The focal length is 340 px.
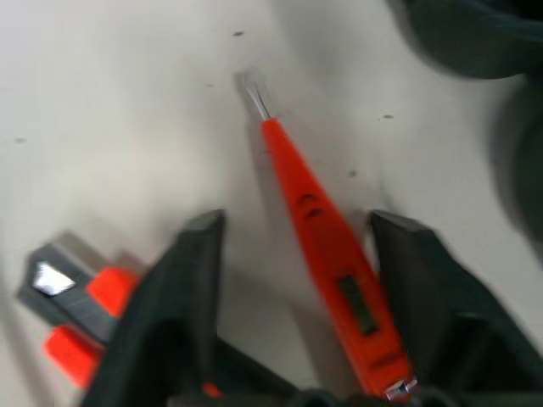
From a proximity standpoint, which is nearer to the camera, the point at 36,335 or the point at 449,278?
the point at 449,278

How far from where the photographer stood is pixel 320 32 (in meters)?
0.11

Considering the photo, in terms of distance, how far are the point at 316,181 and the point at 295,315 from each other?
0.04m

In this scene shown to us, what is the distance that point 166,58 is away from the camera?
0.11 m

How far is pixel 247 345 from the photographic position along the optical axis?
95 mm

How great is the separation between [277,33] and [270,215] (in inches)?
2.33

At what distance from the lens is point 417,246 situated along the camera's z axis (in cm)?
7.8

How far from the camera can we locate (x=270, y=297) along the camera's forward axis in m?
0.10

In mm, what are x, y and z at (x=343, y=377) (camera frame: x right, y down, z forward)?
(20, 49, 94)

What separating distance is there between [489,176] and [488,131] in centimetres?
1.4

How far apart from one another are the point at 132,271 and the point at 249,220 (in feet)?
0.12

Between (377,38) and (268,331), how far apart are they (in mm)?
98

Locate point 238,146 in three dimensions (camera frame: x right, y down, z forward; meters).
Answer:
(-0.010, -0.018, 0.104)

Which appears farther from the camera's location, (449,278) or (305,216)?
(305,216)

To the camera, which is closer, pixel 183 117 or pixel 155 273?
pixel 155 273

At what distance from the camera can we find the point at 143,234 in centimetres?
10.0

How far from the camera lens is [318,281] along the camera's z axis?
92 millimetres

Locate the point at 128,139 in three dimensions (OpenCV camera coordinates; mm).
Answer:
(-44, -20, 103)

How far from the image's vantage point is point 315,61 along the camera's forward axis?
0.11m

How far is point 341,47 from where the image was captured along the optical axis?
4.24 inches

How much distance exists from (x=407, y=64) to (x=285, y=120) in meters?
0.04
